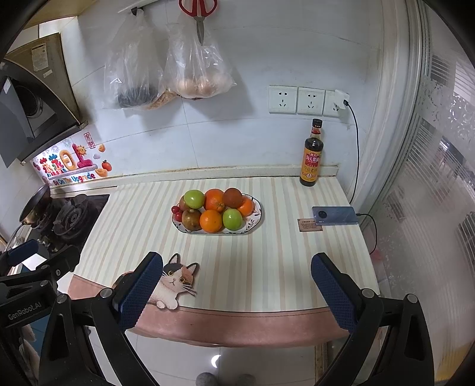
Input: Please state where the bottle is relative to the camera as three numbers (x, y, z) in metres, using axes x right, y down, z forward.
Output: (0.246, -0.177, 0.521)
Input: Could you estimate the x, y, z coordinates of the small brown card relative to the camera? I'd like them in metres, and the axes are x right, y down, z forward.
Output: (0.211, 0.069, 0.524)
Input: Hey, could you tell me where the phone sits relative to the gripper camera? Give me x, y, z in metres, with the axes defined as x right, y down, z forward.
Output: (0.278, 0.042, 0.532)
